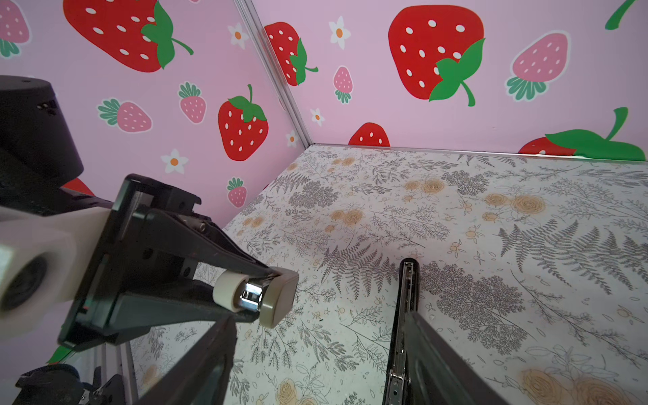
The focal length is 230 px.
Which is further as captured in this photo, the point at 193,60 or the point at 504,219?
the point at 193,60

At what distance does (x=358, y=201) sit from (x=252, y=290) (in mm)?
404

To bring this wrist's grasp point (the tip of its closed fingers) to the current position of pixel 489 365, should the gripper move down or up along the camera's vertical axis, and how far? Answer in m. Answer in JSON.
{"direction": "down", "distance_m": 0.121}

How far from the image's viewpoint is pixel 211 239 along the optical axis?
181 millimetres

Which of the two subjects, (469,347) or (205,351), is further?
(469,347)

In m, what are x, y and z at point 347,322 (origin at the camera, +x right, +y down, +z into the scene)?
(0.041, 0.176, 0.338)

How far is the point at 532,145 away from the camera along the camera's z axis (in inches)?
17.21

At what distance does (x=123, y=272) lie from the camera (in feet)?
0.439

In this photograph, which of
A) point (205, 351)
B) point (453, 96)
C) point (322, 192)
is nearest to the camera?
point (205, 351)

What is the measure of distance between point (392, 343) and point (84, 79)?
0.741m

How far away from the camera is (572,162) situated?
37.8 cm

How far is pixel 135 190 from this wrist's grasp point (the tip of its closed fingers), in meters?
0.142

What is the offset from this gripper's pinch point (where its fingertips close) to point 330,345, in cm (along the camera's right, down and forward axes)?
(1.6, 14.9, 23.0)

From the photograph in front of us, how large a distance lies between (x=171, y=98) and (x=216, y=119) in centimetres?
11.7

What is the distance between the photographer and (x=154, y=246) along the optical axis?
0.138 meters

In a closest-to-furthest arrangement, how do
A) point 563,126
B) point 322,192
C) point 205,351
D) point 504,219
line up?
point 205,351
point 504,219
point 563,126
point 322,192

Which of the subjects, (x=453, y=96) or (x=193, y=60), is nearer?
(x=453, y=96)

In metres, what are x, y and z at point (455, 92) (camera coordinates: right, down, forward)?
(0.280, -0.201, 0.468)

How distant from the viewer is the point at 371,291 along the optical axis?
35.9cm

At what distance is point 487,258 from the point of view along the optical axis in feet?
1.066

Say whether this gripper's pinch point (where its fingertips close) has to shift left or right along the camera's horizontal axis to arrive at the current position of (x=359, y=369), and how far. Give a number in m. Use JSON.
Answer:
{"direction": "right", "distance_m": 0.051}

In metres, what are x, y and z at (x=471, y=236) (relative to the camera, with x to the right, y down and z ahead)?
(0.238, 0.059, 0.357)

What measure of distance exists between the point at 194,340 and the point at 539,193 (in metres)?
0.644

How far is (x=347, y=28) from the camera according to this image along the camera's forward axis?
53.6 centimetres

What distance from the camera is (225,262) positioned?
5.73 inches

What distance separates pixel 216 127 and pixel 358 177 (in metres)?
0.442

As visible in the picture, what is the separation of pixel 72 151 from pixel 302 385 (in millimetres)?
340
